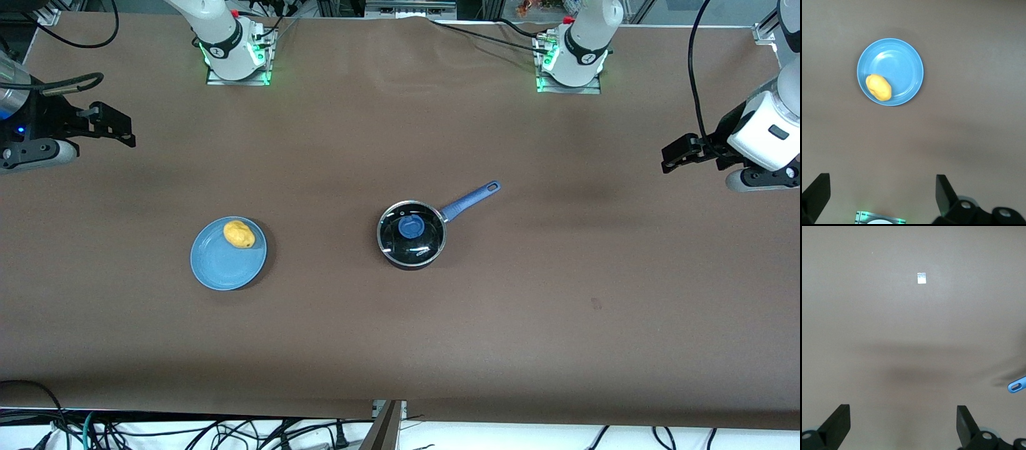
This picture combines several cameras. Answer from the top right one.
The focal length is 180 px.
- The potato @ (879,87): how wide in centimetres?
- 6.0 cm
- The plate @ (900,65): how wide in centimetres?
- 20.3 cm
- The length of the potato @ (879,87) is what in centimetres?
- 9.2 cm
- Say the depth of the plate @ (900,65). Give it in centimetres.
- 55.4 cm
